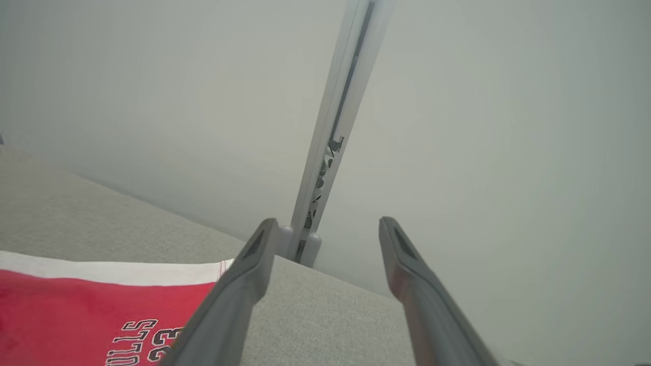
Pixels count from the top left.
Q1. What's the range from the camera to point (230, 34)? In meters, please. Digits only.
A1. 0.477

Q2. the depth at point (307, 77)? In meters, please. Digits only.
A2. 0.480

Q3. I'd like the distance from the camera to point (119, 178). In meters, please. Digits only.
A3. 0.684

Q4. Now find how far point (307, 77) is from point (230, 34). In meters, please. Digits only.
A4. 0.169

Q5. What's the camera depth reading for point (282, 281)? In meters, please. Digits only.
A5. 0.338

